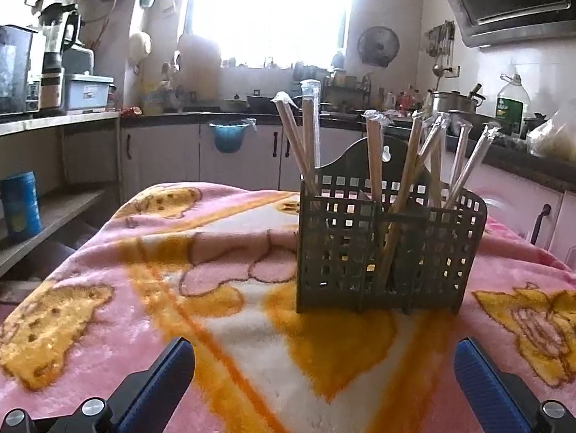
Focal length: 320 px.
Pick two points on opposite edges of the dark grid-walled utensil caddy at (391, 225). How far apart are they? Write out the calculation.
True size ~ 17.7 cm
Edges: (391, 308), (392, 137)
Size in pixels = sqrt((392 - 391)**2 + (308 - 137)**2) = 171 px
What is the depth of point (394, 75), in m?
1.944
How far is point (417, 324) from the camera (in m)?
0.291
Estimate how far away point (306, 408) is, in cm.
19.2
